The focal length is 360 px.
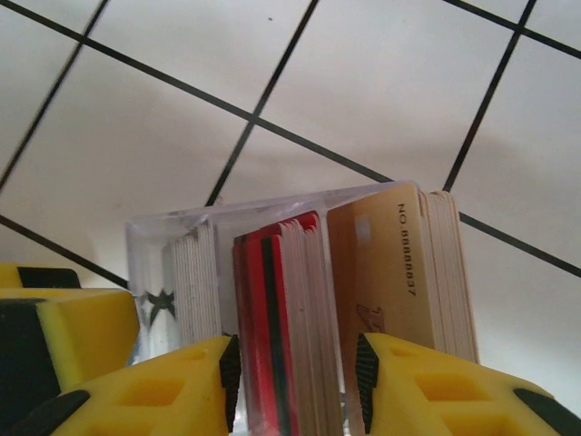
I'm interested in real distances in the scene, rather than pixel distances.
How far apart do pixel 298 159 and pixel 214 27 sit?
0.08 meters

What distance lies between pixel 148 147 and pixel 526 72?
192mm

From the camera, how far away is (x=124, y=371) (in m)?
0.07

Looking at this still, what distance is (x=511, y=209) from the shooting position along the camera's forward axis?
0.17m

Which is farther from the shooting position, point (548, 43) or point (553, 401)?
point (548, 43)

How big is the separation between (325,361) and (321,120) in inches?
4.66

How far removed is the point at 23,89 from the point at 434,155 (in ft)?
0.69

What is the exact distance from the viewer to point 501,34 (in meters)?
0.18

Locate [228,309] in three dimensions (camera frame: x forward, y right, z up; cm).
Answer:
(11.5, -2.0, -2.8)

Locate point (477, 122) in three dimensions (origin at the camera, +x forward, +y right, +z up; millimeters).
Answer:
(175, 92, 49)

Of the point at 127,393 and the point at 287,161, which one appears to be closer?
the point at 127,393

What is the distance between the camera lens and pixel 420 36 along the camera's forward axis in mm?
180

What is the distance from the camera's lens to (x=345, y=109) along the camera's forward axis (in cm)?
17.7

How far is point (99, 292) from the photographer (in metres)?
0.10

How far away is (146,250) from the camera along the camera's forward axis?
0.564ft

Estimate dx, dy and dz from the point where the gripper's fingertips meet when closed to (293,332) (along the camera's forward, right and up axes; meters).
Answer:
(0.005, -0.001, 0.004)

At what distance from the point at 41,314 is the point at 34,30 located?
0.18 metres

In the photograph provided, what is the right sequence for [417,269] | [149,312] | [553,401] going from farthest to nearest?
[149,312] > [417,269] > [553,401]

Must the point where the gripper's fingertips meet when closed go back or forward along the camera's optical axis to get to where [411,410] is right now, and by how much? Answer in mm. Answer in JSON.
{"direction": "back", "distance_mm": 35}

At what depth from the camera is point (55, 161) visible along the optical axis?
0.18 m

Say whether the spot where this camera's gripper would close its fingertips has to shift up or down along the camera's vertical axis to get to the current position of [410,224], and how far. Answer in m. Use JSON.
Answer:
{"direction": "up", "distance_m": 0.034}

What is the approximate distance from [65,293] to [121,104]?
0.388 feet

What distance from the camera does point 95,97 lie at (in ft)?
0.59

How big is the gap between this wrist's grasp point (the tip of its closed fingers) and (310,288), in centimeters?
1.8

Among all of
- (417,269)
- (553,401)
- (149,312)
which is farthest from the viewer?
(149,312)

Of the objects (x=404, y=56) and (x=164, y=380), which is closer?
(x=164, y=380)

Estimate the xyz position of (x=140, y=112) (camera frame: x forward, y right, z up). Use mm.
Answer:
(180, -76, 55)
